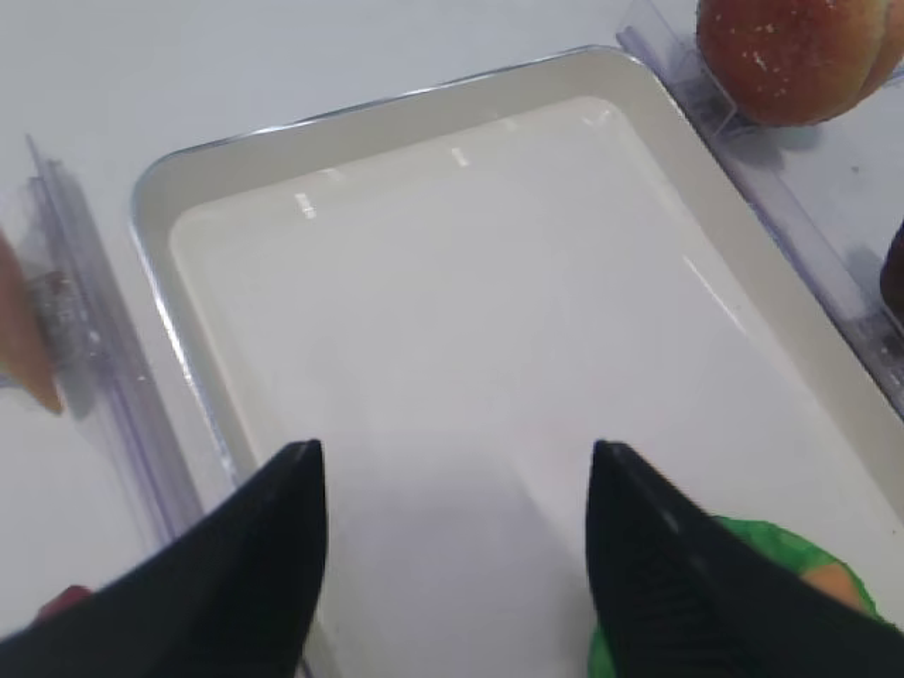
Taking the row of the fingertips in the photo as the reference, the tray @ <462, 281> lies above it.
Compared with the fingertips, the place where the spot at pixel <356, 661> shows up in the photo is lower.
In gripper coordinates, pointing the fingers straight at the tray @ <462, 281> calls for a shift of 0.5 centimeters right and 2.9 centimeters down.
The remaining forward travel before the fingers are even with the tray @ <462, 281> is 18.5 centimeters.
